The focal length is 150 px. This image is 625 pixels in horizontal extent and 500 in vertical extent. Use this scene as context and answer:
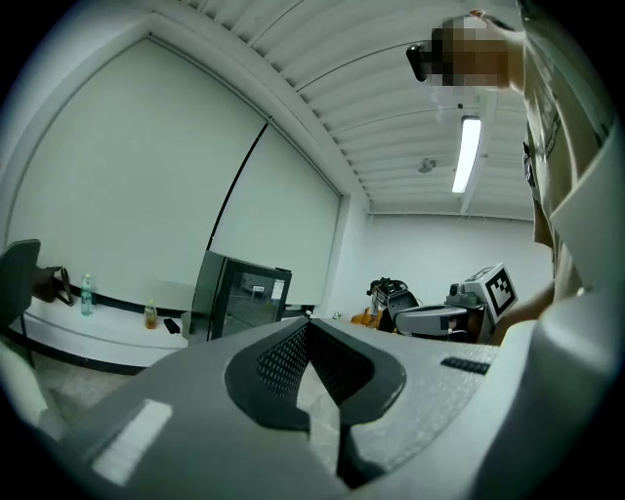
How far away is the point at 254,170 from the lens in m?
1.344

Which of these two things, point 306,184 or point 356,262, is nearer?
point 306,184

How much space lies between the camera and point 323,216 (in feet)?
7.474

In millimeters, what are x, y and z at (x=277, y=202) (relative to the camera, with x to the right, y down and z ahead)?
(-363, -495, 1605)

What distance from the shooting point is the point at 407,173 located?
2013mm

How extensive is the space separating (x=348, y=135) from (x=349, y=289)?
2.588 metres

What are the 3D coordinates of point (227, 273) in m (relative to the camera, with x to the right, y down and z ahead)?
(-0.332, 0.110, 0.540)

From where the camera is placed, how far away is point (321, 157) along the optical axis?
1.860 metres

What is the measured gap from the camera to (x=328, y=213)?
2375mm

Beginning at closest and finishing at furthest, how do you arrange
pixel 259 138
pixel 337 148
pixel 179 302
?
pixel 179 302
pixel 259 138
pixel 337 148

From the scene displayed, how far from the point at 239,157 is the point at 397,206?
3.085 meters

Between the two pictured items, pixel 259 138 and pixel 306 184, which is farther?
pixel 306 184

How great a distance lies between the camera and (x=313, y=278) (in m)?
2.200

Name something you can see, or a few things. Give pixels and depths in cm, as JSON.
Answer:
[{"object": "fridge", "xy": [240, 299], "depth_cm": 59.3}]

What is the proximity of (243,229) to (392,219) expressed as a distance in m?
2.998

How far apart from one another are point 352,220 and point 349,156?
1092 mm

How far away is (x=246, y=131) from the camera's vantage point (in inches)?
46.61

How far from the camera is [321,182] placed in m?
2.179
